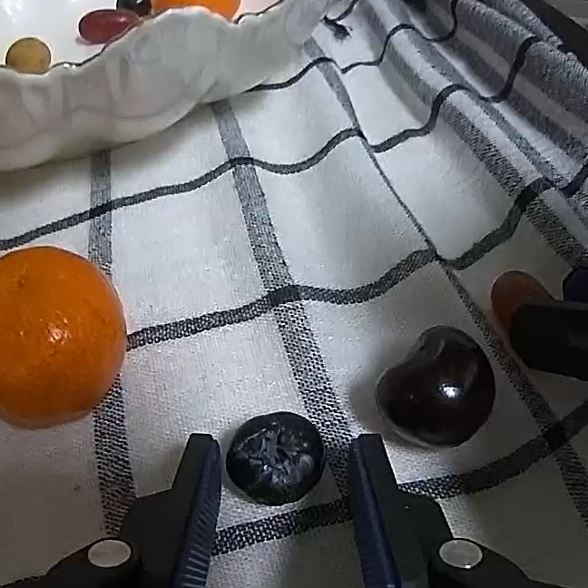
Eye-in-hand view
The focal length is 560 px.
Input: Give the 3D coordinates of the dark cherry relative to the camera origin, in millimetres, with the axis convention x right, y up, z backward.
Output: (34, -18, -121)
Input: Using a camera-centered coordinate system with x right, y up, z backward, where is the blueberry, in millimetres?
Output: (-2, -35, -118)
